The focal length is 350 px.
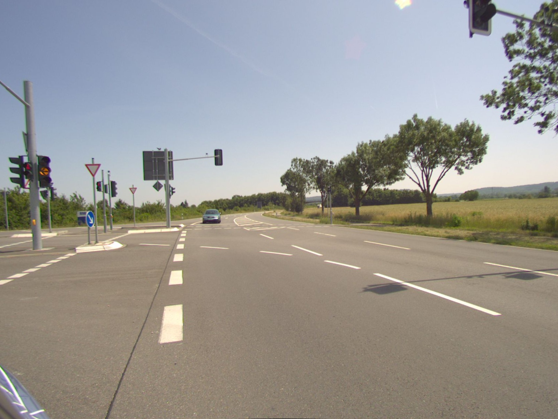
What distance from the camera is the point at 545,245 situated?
12.8 m

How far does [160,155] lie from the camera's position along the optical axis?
27.8 meters

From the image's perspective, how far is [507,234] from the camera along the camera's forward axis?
20.9 metres

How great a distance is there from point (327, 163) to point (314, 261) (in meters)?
50.0

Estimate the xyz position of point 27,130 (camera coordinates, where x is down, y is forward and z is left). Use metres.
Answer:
(-2.82, 12.87, 9.18)

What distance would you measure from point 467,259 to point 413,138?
20.5 meters

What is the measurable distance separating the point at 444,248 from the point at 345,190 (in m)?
35.7

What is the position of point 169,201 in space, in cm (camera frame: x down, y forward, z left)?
(-64, 2756, 859)

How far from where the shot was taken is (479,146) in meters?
27.4

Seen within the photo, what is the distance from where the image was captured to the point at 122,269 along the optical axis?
9038 millimetres

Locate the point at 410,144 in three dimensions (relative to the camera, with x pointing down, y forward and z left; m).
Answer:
(-5.18, 28.10, -10.71)

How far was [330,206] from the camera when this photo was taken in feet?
101

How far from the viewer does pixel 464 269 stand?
7812 mm

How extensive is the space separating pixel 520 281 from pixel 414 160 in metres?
25.1

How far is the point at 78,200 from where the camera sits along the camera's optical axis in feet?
174

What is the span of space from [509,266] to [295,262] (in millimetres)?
5283

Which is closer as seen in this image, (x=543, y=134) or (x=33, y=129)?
(x=33, y=129)

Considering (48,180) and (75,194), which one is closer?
(48,180)

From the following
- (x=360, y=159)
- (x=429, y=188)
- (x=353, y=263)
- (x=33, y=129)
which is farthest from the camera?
(x=360, y=159)

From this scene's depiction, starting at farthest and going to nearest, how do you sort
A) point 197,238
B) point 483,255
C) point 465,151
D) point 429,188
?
point 429,188, point 465,151, point 197,238, point 483,255

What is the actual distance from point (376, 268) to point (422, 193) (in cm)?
2476

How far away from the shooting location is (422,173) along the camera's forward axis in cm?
3223

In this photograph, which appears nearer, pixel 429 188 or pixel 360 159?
pixel 429 188
